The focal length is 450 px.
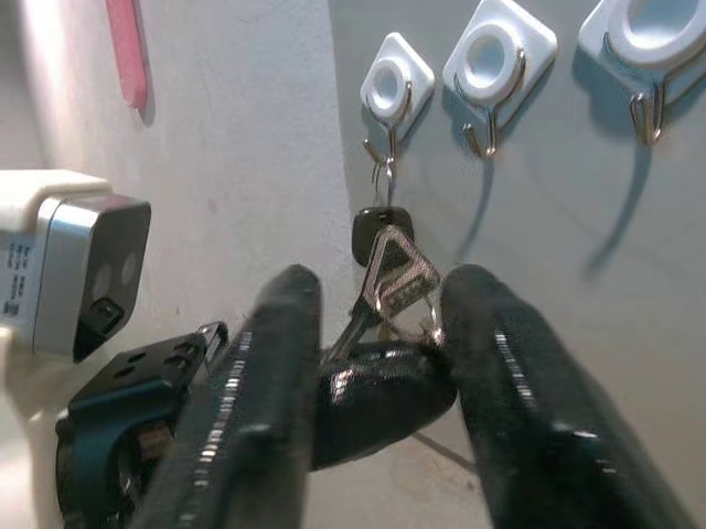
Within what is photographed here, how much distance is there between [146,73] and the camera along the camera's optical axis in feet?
1.985

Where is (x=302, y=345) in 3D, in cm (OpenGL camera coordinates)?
(-0.8, -1.4, -6.9)

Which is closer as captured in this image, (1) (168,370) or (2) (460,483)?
(1) (168,370)

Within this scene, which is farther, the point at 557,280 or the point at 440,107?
the point at 440,107

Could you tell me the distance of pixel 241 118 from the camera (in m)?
0.399

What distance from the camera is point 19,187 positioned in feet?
0.328

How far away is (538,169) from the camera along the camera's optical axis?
179mm

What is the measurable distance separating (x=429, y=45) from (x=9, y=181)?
182mm

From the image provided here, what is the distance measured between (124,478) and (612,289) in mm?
168

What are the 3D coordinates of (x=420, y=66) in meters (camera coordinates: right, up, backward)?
(0.034, 0.094, -0.215)

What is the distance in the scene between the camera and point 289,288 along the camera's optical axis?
88 mm

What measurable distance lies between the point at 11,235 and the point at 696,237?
0.631 ft

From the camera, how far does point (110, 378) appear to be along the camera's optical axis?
4.73 inches

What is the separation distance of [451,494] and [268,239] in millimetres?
249

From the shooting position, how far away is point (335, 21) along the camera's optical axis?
0.267m

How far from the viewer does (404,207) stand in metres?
0.248

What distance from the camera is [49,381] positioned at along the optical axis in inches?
4.50

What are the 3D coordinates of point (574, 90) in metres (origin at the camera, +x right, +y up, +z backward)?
(0.083, 0.063, -0.163)

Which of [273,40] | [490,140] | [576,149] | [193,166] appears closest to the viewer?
[576,149]

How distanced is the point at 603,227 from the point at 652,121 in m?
0.039

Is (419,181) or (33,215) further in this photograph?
(419,181)

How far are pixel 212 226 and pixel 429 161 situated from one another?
345 millimetres

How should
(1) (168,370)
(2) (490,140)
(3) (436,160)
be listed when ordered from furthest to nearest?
(3) (436,160)
(2) (490,140)
(1) (168,370)
